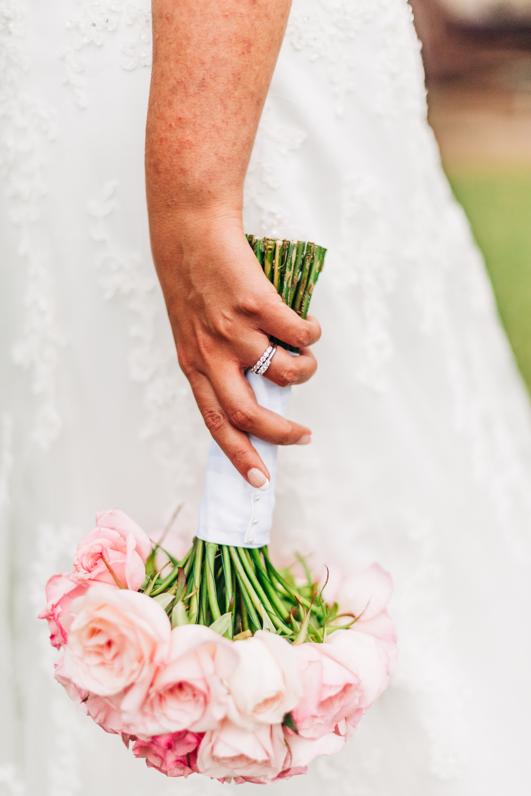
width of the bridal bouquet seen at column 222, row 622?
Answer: Looks like 19.1 centimetres.
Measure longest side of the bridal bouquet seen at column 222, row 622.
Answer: My estimate is 29.1 centimetres.
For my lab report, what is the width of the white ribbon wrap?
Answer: Roughly 4.6 centimetres.
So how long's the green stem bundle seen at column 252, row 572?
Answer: Maybe 25.1 centimetres.
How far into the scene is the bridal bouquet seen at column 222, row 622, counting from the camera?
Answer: About 37.0 centimetres from the camera.
